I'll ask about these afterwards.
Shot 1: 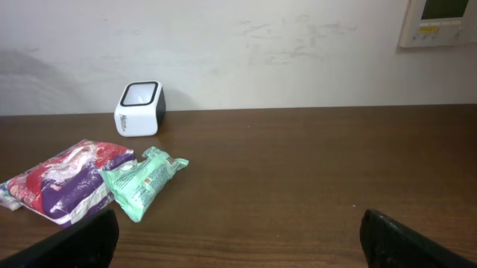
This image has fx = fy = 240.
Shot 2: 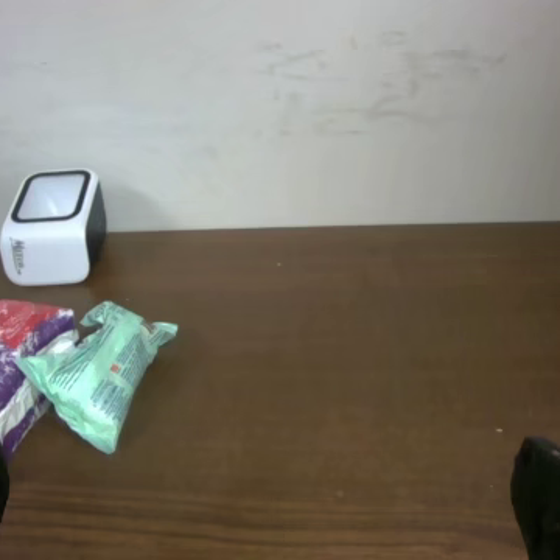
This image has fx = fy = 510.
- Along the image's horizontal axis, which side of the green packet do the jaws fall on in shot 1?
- right
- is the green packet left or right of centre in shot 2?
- left
